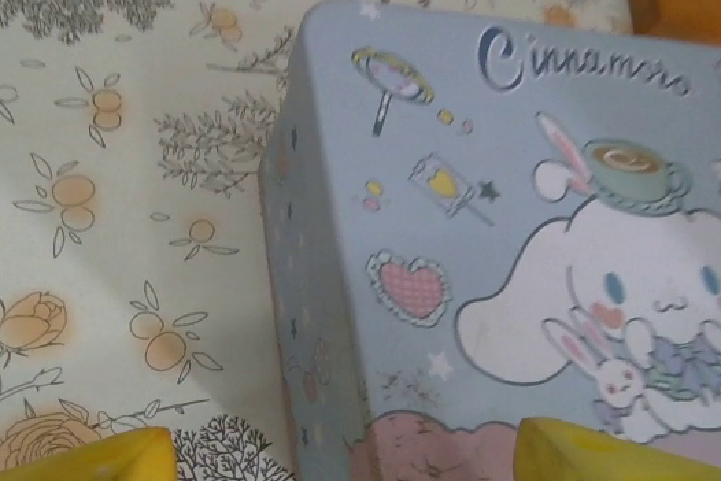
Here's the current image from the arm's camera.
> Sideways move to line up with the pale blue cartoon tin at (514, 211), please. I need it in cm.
Right by 4.2 centimetres
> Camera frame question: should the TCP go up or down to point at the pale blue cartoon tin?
Up
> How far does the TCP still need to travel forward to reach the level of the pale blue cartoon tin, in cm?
Approx. 5.3 centimetres
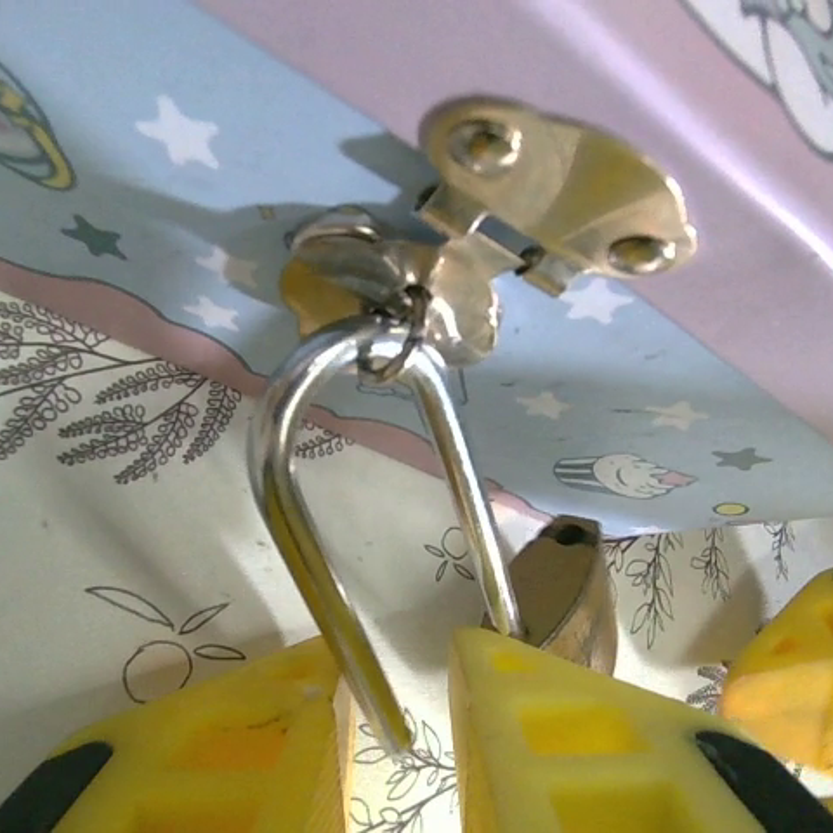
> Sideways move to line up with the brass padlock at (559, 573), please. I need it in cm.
Right by 2.4 centimetres
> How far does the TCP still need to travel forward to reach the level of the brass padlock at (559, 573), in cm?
Approx. 1.2 centimetres
